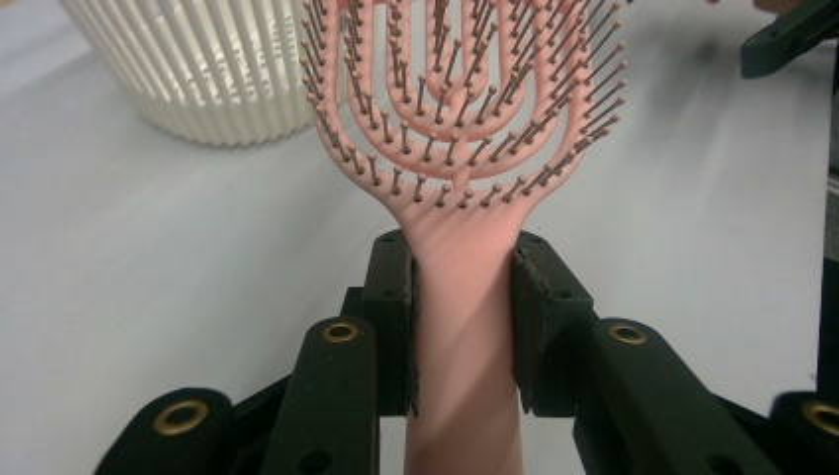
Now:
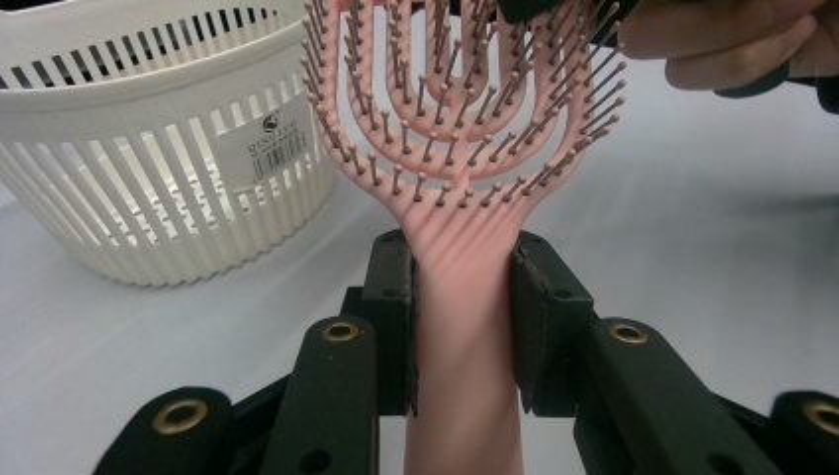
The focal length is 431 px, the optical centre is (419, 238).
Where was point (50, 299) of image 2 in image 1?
[114, 156]
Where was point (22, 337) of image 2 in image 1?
[101, 188]
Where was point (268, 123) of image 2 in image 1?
out of view
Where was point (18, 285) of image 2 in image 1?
[80, 143]
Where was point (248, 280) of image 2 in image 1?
[295, 143]
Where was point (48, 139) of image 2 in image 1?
out of view
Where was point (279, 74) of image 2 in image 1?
out of view
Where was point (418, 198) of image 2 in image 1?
moved
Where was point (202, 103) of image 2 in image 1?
out of view
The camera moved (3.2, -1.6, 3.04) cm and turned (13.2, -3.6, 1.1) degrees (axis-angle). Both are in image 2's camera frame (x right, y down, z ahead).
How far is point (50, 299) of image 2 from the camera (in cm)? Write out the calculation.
In image 1: (114, 156)
Lens distortion: small
Without the rotation = (114, 156) rotated by (-13.2, 3.6, -1.1) degrees = (157, 263)
Disparity in x = 157 - 50 = 107 px
Pixels from centre = 157 - 419 = -262 px
Depth = (focal length * move right - pixels from centre * move ahead) / disparity = (431 * 3.2 - (-262) * 3.04) / 107 = (1379.2 - (-796.48)) / 107 = 2175.68 / 107 = 20.3 cm
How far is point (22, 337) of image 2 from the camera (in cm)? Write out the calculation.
In image 1: (101, 188)
Lens distortion: small
Without the rotation = (101, 188) rotated by (-13.2, 3.6, -1.1) degrees = (141, 293)
Disparity in x = 141 - 22 = 119 px
Pixels from centre = 141 - 419 = -278 px
Depth = (focal length * move right - pixels from centre * move ahead) / disparity = (431 * 3.2 - (-278) * 3.04) / 119 = (1379.2 - (-845.12)) / 119 = 2224.32 / 119 = 18.7 cm
